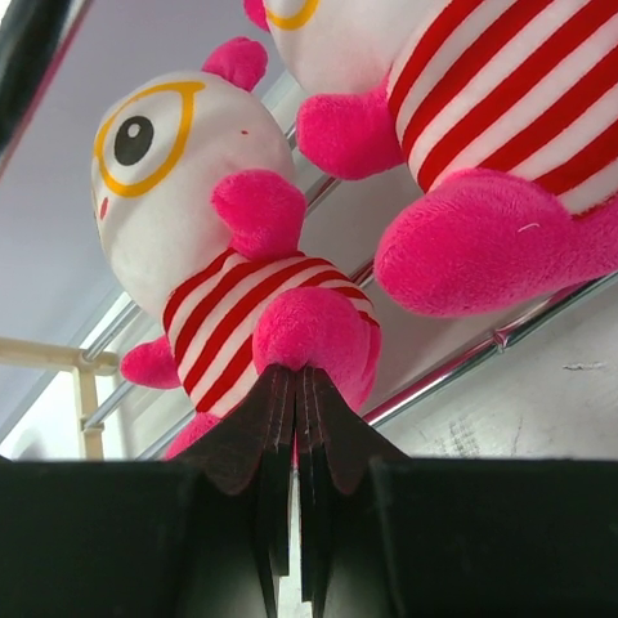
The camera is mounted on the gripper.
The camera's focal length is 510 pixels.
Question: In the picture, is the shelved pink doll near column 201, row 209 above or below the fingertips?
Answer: Above.

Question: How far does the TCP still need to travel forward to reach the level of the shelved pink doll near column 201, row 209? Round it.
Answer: 6 centimeters.

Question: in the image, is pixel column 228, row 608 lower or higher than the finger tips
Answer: Lower.

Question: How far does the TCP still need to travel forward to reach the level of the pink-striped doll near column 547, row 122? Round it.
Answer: 3 centimeters.

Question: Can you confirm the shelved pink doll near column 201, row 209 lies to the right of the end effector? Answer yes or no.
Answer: No.

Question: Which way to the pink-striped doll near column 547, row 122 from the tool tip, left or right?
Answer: Right.

